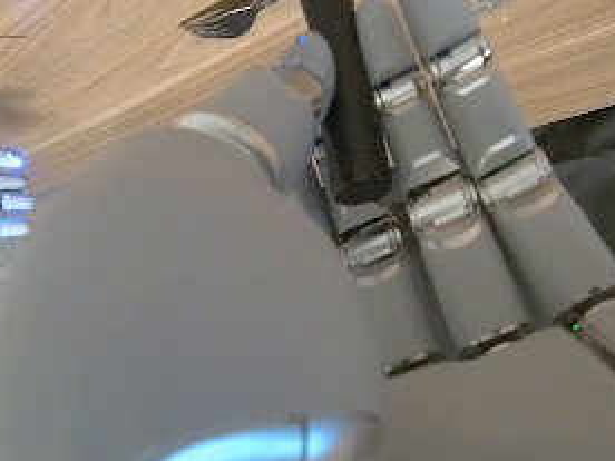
Input: Which lies at a shorter distance from the camera: the spot at (103, 141) or the spot at (509, 47)?
Output: the spot at (509, 47)
Input: need distance the spot at (589, 27) to the spot at (509, 47)
Output: 6.5 centimetres
Input: How far does the spot at (163, 34) lie from the point of view of this shot?
Output: 40.4 centimetres
